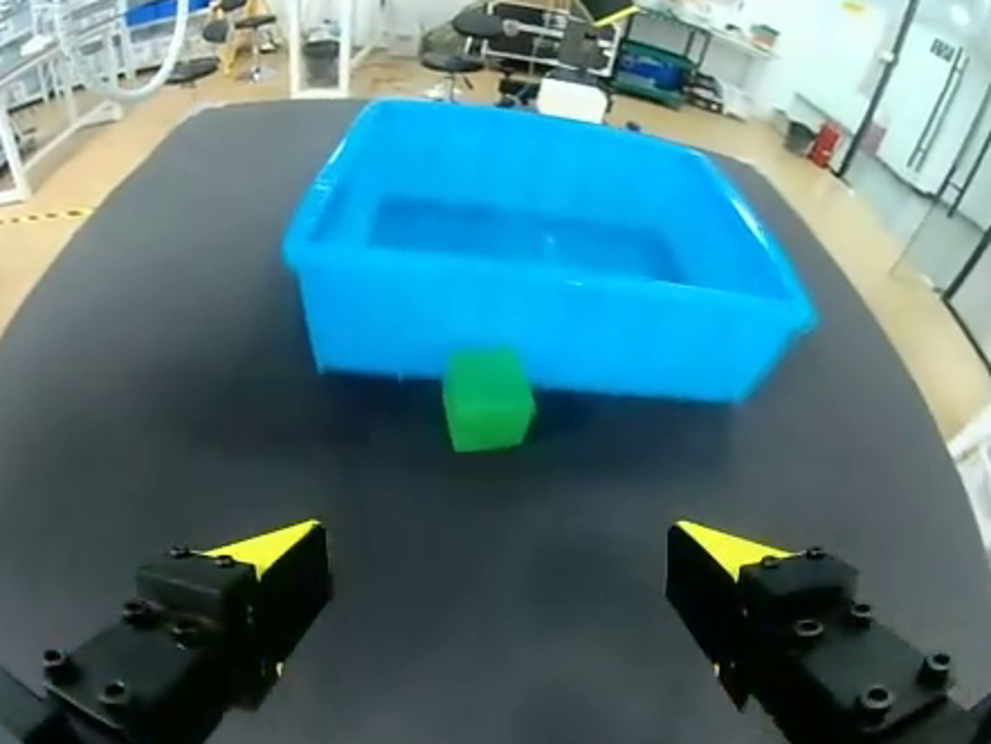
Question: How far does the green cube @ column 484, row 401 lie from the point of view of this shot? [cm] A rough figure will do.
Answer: 18 cm, roughly.

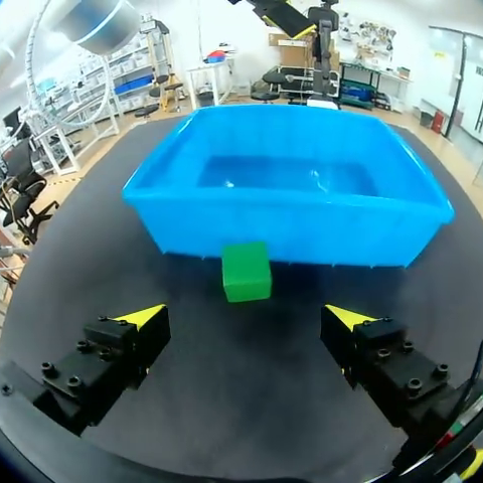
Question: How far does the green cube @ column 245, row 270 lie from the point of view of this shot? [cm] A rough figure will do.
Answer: 13 cm, roughly.

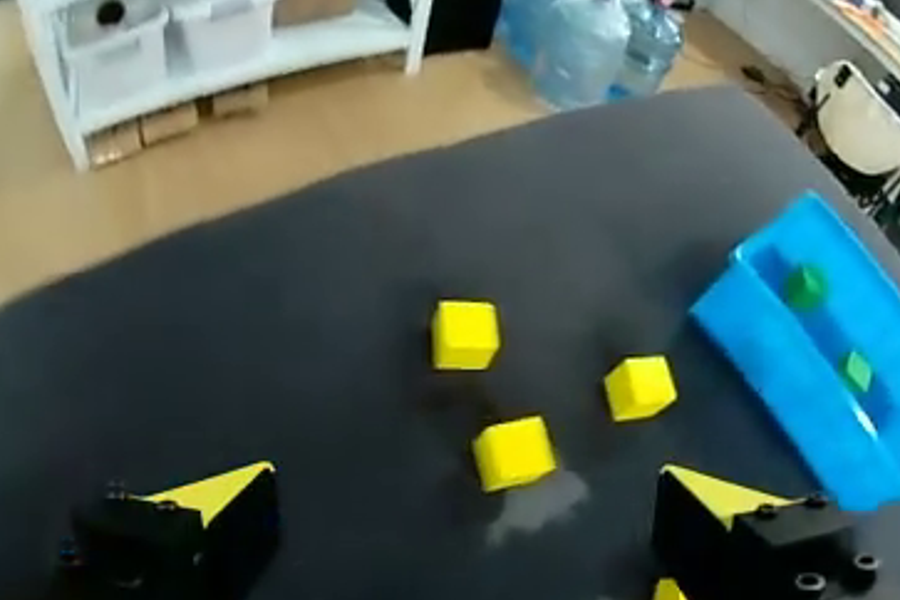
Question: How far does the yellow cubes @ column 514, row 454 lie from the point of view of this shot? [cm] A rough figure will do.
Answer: 26 cm, roughly.

